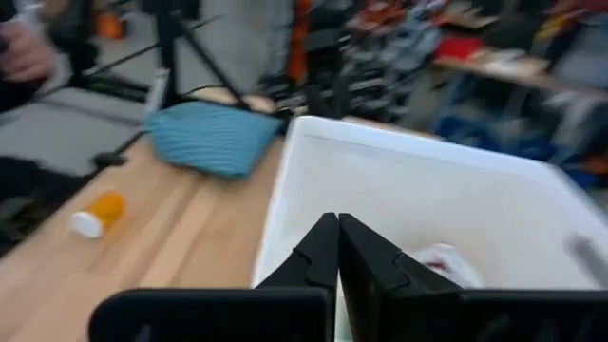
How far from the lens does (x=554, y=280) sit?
38.0 cm

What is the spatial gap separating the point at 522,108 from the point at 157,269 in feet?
9.77

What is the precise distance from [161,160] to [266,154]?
0.722ft

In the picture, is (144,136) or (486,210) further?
(144,136)

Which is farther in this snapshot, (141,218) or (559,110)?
(559,110)

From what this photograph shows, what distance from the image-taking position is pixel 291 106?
49.2 centimetres

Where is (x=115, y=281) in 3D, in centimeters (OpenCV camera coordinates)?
(-26.0, 14.9, 41.6)

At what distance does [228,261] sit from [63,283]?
214mm

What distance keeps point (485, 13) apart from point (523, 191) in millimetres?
4144

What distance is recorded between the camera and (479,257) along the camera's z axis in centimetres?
50.2

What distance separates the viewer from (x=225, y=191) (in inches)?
23.22

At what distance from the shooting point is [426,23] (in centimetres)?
197.5

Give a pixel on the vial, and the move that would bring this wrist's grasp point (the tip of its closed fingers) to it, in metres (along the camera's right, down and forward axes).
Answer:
(100, 214), offset (-0.320, 0.045, 0.350)

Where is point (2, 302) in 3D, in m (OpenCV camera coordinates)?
(-0.370, 0.159, 0.373)

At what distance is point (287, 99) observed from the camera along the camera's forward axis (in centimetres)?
48.2

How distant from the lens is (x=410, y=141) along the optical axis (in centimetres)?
41.9

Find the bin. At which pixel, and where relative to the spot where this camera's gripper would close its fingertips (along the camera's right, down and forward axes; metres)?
(408, 180), offset (0.142, -0.006, 0.342)

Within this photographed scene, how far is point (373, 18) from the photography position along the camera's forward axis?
2062mm

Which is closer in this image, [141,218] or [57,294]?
[57,294]
